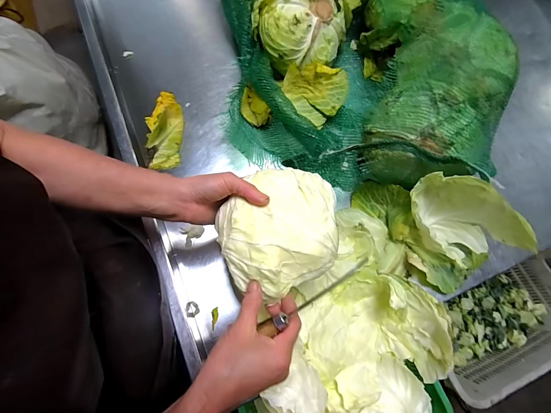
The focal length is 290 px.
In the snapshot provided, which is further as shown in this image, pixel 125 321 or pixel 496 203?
pixel 496 203

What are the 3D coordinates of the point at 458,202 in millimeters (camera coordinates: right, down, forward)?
(308, -6, 480)

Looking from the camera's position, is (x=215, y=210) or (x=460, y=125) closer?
(x=215, y=210)

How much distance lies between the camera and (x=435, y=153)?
448mm

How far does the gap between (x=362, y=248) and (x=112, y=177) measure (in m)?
0.38

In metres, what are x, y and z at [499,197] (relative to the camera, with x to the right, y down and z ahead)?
(0.332, -0.014, 0.422)

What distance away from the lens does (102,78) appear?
578 millimetres

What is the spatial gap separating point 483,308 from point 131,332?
1.38 meters

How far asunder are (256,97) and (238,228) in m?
0.35

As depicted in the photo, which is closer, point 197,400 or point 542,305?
point 197,400

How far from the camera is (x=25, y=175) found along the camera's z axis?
0.22 meters

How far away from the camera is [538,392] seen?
4.235 feet

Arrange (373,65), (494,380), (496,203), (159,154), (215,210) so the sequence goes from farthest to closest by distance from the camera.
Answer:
(494,380) > (373,65) > (159,154) > (496,203) > (215,210)

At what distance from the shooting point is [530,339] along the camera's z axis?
1129 millimetres

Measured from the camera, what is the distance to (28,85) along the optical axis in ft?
3.07

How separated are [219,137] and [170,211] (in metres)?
0.27

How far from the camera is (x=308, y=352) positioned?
407 millimetres

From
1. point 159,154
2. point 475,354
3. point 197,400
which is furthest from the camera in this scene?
point 475,354

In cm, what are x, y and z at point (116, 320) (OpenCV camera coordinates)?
(-17.7, 12.7, 31.7)

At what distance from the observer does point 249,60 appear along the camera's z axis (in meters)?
0.55

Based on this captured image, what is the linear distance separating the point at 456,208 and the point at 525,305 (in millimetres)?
1096

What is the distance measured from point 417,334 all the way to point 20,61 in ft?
4.57

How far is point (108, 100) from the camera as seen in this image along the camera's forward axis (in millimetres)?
574
